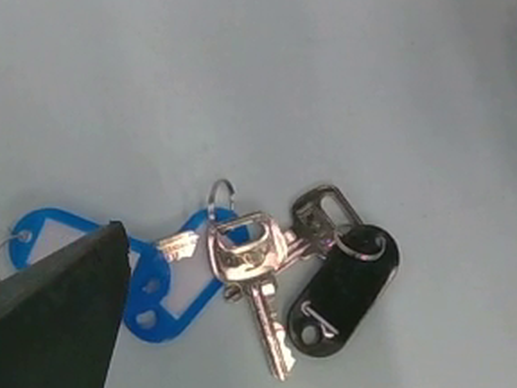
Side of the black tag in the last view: right.
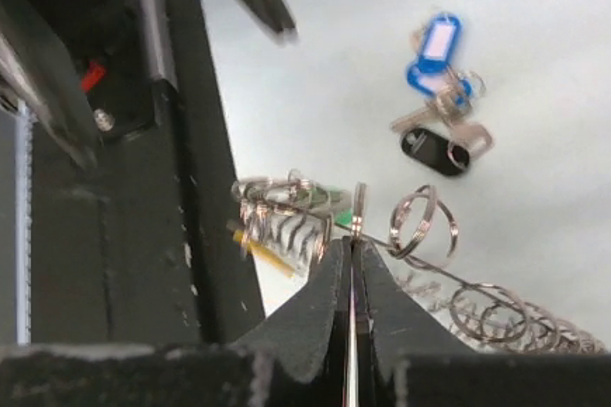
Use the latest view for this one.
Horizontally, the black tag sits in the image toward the right.
